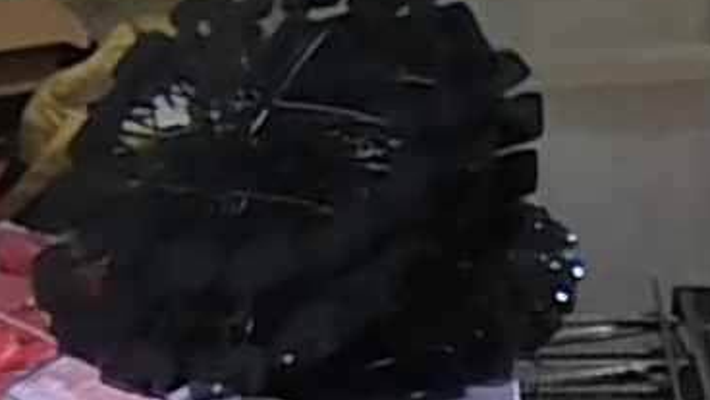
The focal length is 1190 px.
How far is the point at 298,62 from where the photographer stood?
93.6cm

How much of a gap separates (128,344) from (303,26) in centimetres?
29.8

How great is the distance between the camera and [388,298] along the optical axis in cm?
86.8

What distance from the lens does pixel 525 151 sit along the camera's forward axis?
95.6cm

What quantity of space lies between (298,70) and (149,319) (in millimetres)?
225

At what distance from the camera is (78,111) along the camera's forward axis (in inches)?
45.04

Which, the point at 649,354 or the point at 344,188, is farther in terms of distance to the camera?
the point at 649,354

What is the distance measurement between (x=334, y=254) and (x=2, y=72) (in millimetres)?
490

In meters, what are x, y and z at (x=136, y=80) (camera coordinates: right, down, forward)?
(-0.187, -0.102, 1.007)

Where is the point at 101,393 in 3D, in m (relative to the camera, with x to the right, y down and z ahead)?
(-0.174, 0.132, 0.807)

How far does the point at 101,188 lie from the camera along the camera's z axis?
3.059ft

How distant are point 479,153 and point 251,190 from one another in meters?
0.182

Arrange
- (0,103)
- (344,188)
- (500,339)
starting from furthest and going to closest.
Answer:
1. (0,103)
2. (500,339)
3. (344,188)

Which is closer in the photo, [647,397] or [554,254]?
[554,254]

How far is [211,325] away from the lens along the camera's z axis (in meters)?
0.868

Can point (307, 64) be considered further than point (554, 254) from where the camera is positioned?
No

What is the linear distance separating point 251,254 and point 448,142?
178 mm

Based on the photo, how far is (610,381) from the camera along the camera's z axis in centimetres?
147.2

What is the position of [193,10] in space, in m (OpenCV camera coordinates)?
(-0.138, -0.161, 1.008)

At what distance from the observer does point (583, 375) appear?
146.5 centimetres

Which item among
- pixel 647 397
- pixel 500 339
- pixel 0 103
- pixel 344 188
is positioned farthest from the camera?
pixel 647 397

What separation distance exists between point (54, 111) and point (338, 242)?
0.401 metres

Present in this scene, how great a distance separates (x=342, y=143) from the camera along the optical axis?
0.899 m
